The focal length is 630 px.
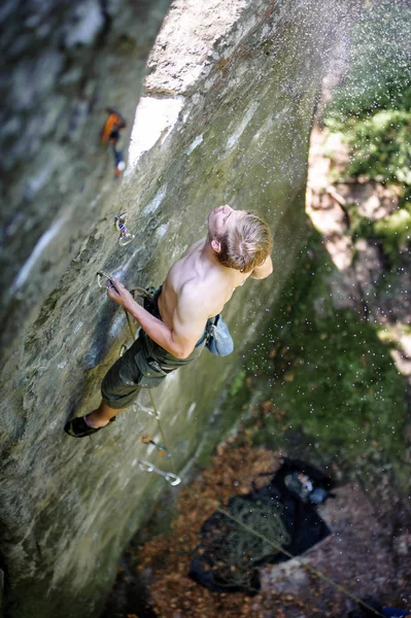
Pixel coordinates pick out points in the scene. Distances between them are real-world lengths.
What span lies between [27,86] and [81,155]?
0.30m

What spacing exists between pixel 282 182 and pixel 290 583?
3.79 meters

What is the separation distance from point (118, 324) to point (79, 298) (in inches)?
27.1

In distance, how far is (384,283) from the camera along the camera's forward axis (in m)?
6.63

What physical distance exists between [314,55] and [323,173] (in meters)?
1.67

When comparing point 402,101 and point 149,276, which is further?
point 402,101

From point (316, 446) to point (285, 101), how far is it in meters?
3.53

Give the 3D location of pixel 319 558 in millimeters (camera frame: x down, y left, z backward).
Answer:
(2429, -1112, -6168)

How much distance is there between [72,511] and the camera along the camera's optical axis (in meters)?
4.22

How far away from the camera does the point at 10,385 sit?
8.79 ft

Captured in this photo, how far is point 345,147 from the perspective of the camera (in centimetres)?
655

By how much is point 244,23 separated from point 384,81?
3.48m

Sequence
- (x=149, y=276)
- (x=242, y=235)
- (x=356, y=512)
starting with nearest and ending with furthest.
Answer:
(x=242, y=235) < (x=149, y=276) < (x=356, y=512)

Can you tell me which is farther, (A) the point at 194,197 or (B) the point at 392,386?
(B) the point at 392,386

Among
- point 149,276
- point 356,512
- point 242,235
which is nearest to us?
point 242,235

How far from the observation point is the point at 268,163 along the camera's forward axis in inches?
199

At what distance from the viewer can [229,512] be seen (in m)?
6.45

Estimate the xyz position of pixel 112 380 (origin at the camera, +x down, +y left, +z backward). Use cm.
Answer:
(40, 52, -355)

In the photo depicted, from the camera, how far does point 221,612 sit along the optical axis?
5.95m

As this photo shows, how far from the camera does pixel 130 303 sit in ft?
9.94

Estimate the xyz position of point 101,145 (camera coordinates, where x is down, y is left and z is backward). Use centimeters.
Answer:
(-44, 28, -172)

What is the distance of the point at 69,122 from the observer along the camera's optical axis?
153cm

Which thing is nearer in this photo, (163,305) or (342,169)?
(163,305)
